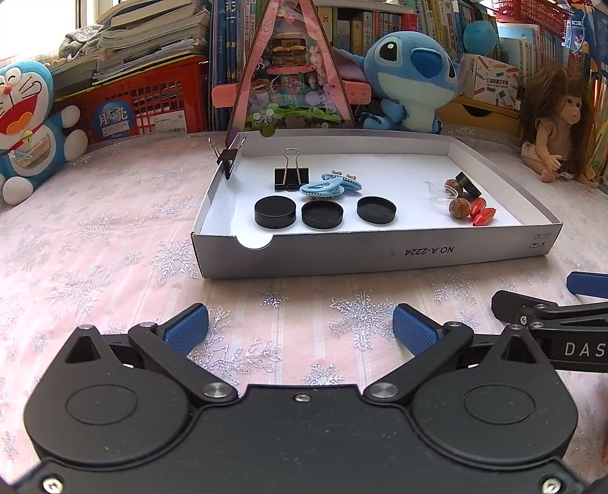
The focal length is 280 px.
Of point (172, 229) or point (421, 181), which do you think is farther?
point (421, 181)

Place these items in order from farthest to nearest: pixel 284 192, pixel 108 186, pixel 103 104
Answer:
pixel 103 104 > pixel 108 186 > pixel 284 192

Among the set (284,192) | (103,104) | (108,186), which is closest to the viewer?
(284,192)

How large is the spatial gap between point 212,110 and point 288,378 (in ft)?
1.468

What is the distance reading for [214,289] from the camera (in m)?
0.171

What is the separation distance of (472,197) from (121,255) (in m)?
0.344

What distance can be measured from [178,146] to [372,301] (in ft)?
1.206

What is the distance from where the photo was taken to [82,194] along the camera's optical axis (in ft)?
0.928

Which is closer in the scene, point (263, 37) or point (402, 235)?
point (402, 235)

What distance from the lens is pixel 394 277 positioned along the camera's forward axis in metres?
0.181

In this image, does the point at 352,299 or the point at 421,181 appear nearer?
the point at 352,299

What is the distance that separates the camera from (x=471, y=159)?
0.318 m

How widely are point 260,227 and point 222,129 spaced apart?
0.311 m

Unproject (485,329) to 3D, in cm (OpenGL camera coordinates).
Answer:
(11.2, -5.5, -14.1)

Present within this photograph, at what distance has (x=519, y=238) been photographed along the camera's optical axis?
17.7 cm

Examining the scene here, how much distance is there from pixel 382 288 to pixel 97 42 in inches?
22.89

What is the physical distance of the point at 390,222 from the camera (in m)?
0.231

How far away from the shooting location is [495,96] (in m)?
0.422

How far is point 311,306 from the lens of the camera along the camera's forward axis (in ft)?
0.535

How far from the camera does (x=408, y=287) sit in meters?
0.173

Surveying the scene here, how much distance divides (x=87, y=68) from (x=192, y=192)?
0.379 metres

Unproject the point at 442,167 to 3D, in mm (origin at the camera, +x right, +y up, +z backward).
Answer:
(186, 97, -337)

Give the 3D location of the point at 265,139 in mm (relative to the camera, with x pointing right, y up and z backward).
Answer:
(-47, 129, -347)
